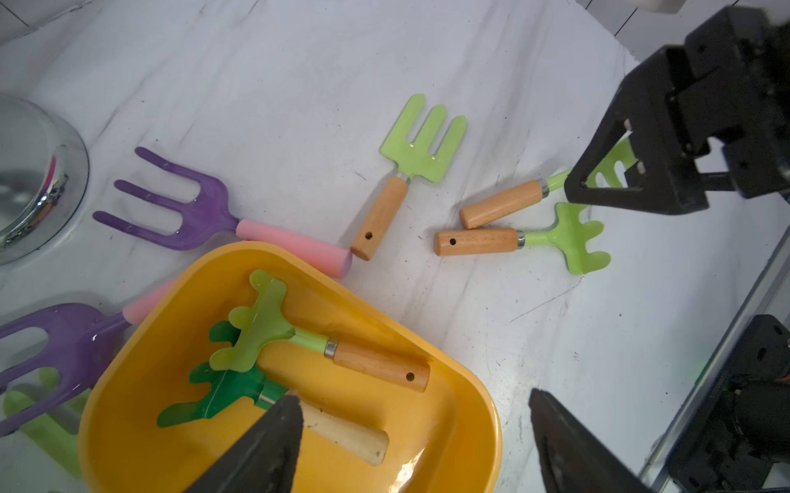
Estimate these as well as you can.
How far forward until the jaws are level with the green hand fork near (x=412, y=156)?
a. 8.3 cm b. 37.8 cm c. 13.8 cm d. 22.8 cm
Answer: d. 22.8 cm
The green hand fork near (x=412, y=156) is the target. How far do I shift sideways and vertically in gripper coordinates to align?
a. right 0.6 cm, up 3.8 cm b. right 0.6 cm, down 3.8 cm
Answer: a. right 0.6 cm, up 3.8 cm
